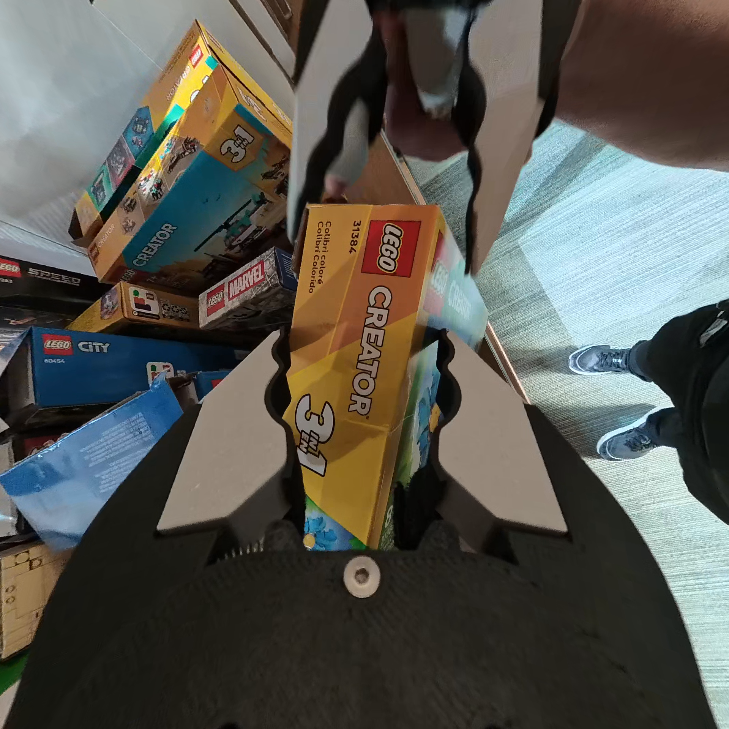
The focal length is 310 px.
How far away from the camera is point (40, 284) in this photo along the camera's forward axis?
345mm

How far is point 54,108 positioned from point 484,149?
1.598 ft

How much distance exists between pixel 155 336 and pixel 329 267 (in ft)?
1.159

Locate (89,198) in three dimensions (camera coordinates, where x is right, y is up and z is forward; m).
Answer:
(-0.325, 0.197, 0.362)

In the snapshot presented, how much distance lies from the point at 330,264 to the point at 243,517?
0.323 ft

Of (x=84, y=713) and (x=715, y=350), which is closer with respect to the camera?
(x=84, y=713)

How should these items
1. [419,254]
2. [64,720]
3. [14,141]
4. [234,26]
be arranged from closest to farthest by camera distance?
[64,720]
[419,254]
[234,26]
[14,141]

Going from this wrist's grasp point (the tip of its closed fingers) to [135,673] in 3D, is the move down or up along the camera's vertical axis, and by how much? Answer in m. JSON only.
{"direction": "down", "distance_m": 0.056}

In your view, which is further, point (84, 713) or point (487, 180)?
point (487, 180)

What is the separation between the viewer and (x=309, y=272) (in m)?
0.132

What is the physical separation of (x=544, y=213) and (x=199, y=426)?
1.656 meters

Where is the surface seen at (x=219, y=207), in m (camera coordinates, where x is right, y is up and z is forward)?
(-0.158, 0.171, 0.335)

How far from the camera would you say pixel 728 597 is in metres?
1.088

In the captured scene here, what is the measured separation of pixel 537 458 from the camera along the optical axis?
7.4 cm

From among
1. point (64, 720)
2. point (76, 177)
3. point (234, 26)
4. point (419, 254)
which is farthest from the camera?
point (76, 177)

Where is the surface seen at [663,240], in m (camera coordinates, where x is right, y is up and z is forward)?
(1.143, 0.475, 1.168)

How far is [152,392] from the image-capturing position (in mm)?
156

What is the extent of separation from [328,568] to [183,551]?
0.028 metres

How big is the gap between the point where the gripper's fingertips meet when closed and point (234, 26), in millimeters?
404

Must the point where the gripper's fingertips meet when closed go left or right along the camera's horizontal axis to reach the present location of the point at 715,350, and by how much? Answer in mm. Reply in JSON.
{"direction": "right", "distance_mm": 476}

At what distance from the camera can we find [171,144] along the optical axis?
0.951ft

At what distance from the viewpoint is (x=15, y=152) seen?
0.358 meters

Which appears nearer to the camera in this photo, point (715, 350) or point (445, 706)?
point (445, 706)

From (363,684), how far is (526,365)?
1520mm

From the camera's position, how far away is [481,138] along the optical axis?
4.58 inches

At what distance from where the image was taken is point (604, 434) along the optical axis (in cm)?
124.7

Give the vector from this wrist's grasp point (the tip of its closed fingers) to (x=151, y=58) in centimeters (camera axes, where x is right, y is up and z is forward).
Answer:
(-22.5, 30.8, 17.2)
